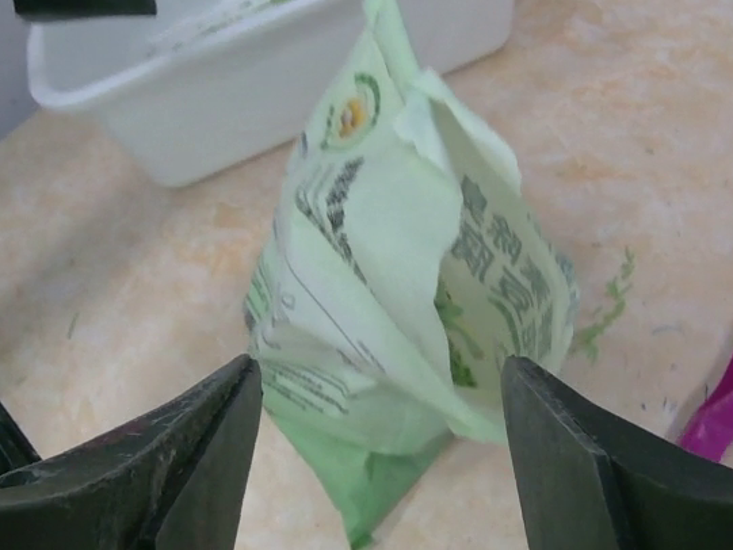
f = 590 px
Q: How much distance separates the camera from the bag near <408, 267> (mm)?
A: 225 mm
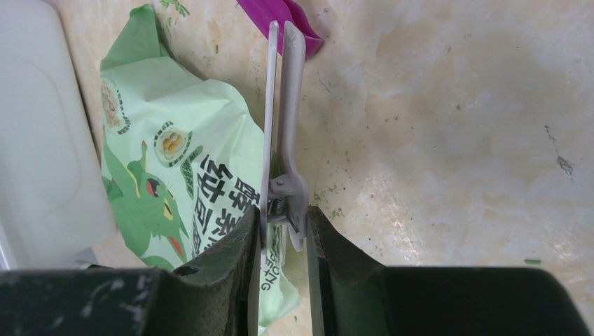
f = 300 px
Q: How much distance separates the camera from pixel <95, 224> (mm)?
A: 483 mm
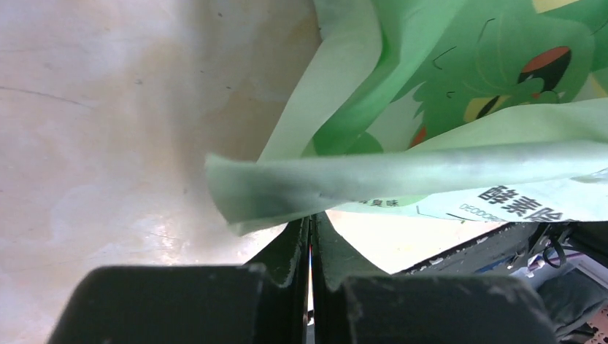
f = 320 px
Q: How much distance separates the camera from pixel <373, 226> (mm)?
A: 194 mm
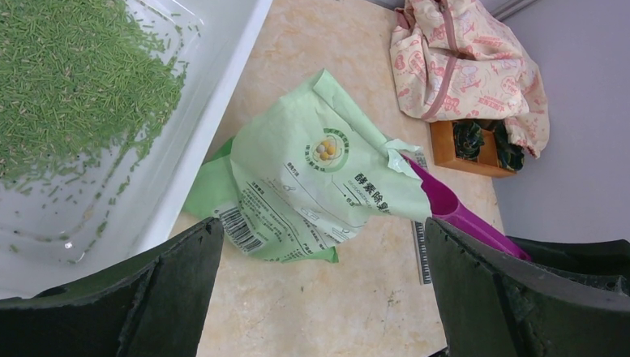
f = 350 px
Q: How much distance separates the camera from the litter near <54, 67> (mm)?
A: 375 mm
